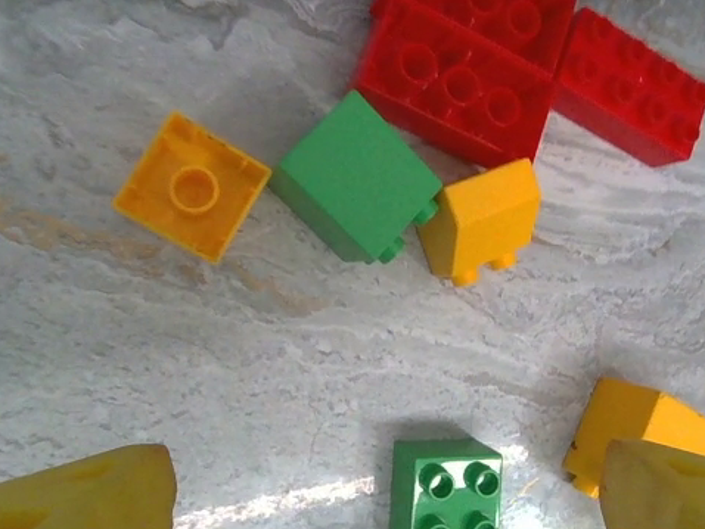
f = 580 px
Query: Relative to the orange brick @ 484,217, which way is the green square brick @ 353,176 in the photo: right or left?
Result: left
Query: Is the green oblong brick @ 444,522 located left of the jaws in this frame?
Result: nope
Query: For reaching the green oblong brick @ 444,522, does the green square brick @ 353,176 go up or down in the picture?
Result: down
